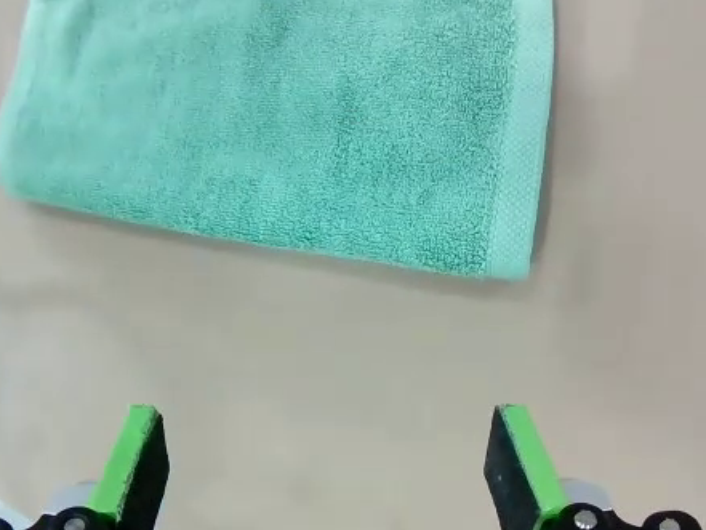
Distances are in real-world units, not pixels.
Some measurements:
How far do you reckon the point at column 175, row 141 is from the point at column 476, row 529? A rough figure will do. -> 29 centimetres or so.
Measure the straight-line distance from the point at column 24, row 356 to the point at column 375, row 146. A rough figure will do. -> Looks like 33 centimetres.
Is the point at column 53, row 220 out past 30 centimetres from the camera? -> Yes
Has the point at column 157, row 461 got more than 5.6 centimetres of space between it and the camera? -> Yes
